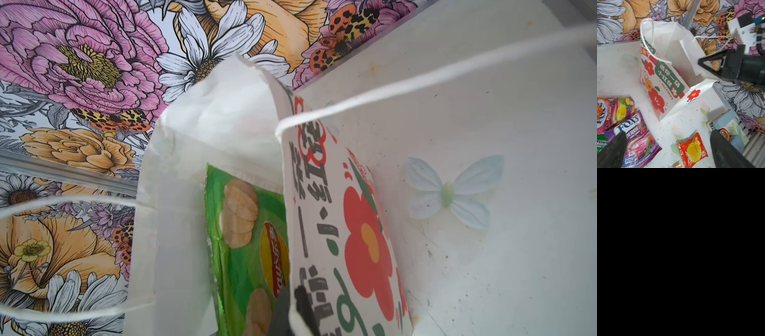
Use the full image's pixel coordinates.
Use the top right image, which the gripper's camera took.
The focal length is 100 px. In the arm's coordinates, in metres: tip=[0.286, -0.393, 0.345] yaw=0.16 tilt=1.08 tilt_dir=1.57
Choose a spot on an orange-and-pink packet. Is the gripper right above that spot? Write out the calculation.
Orange-and-pink packet: pixel (612, 112)
Going straight down, the gripper lands at: (642, 148)
Gap right in the picture ≈ -0.111 m
Gap up in the picture ≈ 0.095 m
Picture right, in the arm's axes = (cos(yaw), sin(yaw)) = (cos(0.16), sin(0.16)) = (0.987, 0.159)
Picture up, in the arm's axes = (-sin(yaw), cos(yaw)) = (-0.159, 0.987)
Move = gap right × picture right + gap up × picture up = -0.111 × (0.987, 0.159) + 0.095 × (-0.159, 0.987) = (-0.125, 0.076) m
Goal = tip + move = (0.286, -0.393) + (-0.125, 0.076) = (0.161, -0.317) m
Length of the move = √((-0.125)² + 0.076²) = 0.146 m
Lined up (within 0.02 m)? 0.146 ≥ 0.02, so no
